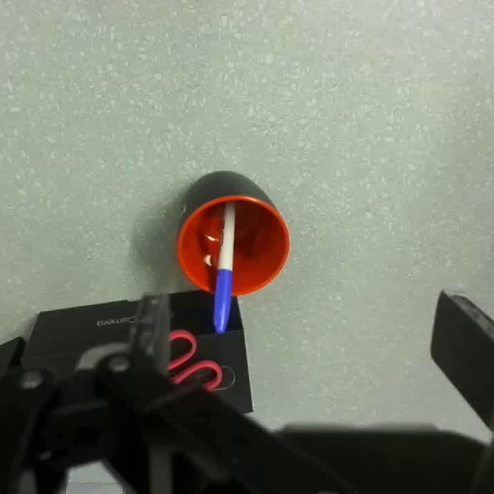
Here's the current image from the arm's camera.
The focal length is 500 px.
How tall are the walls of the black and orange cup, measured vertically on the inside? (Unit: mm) 76
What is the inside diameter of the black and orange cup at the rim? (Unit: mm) 85
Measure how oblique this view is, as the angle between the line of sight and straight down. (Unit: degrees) 28
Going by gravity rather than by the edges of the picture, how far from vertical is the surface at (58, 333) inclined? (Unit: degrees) 2
